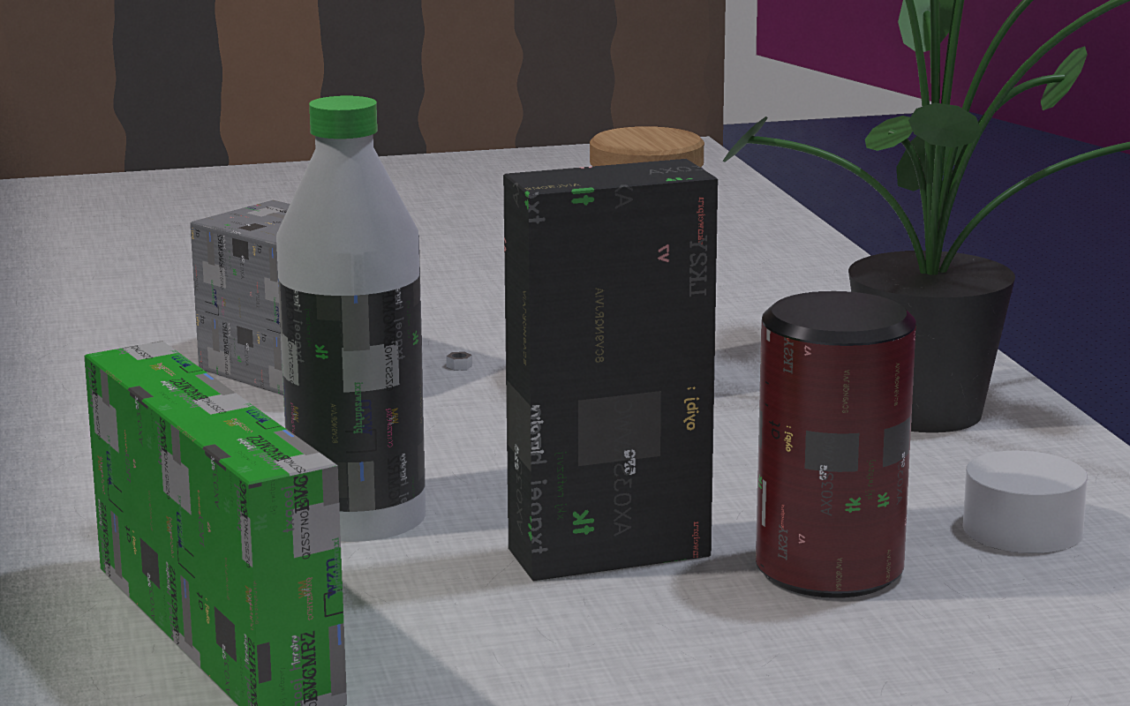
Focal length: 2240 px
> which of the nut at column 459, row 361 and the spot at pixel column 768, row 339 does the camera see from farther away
the nut at column 459, row 361
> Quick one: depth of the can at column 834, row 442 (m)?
around 0.949 meters
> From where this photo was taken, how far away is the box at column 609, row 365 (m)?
around 0.972 meters
